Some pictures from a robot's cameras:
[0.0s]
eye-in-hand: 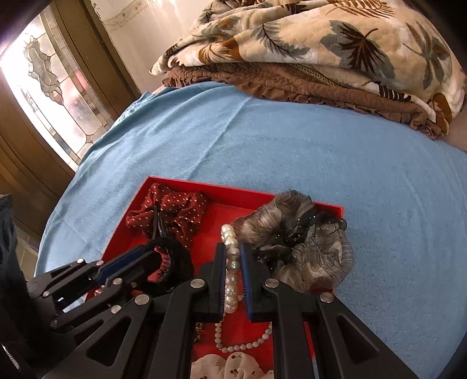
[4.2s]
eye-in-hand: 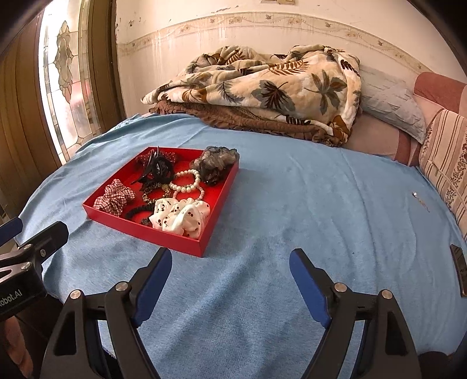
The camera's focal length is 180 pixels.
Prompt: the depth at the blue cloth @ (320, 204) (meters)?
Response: approx. 0.303 metres

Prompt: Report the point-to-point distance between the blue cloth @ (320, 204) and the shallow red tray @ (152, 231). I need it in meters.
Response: approx. 0.286 metres

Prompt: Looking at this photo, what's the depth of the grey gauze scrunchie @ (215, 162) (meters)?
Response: approx. 0.297 metres

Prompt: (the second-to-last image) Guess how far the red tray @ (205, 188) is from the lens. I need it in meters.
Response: approx. 0.193 metres

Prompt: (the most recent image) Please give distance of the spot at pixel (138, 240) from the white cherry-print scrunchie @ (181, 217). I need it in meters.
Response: approx. 0.088 metres

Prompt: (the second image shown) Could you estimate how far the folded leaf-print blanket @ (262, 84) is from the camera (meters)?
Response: approx. 0.480 metres

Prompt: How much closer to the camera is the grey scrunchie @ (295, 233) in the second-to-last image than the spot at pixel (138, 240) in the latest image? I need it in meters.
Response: 0.108 metres

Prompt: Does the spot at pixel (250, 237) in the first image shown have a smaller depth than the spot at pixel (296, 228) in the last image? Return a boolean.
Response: true

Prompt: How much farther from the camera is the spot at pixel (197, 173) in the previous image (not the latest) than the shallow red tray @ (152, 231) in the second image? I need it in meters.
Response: 0.040 metres

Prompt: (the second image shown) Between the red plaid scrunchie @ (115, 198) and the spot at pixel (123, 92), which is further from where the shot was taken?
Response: the spot at pixel (123, 92)

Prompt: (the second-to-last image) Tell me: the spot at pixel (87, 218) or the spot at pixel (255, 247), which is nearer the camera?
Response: the spot at pixel (255, 247)

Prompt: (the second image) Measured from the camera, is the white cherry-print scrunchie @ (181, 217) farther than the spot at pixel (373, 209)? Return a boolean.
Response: false

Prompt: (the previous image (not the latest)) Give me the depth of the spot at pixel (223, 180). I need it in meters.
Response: approx. 0.235 metres

